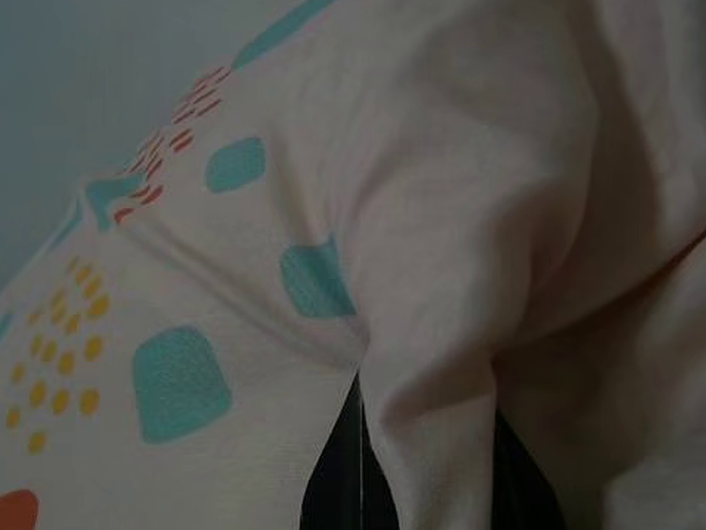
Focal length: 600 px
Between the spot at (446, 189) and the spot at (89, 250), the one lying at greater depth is the spot at (89, 250).
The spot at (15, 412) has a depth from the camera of 163 mm.
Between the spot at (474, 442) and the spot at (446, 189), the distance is 40 mm.
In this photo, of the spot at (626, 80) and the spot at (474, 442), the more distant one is the spot at (626, 80).
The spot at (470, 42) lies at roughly 118 mm from the camera.
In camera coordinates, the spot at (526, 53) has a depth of 116 mm.
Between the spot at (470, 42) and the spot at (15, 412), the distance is 147 mm.
